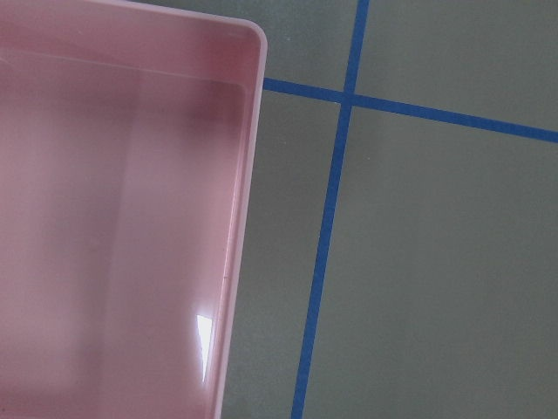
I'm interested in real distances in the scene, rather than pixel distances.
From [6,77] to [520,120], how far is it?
44.9 centimetres

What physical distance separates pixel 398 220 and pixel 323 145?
0.313 ft

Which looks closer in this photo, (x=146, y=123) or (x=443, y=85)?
(x=146, y=123)

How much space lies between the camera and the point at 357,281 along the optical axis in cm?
36.1

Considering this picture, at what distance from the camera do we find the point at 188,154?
0.343 meters

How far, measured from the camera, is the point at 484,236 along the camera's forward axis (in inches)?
14.57

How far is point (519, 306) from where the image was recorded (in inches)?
14.75

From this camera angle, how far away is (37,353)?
336 mm

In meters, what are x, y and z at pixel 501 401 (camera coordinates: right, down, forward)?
(0.207, 0.180, 0.376)

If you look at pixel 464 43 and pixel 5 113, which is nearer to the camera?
pixel 5 113

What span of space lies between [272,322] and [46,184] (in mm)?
223

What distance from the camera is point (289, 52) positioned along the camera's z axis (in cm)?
35.1

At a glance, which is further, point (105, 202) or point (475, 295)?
point (475, 295)

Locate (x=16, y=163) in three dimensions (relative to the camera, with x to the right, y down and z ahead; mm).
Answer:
(-217, -37, 331)

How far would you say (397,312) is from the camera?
36.5cm

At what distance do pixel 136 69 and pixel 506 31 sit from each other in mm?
332

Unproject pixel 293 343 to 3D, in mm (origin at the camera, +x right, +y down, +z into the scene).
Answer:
(12, 120, 357)

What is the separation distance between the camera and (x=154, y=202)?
342 mm

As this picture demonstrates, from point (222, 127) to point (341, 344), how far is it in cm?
21.8

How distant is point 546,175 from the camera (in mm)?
374

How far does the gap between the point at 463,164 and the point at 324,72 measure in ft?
0.496
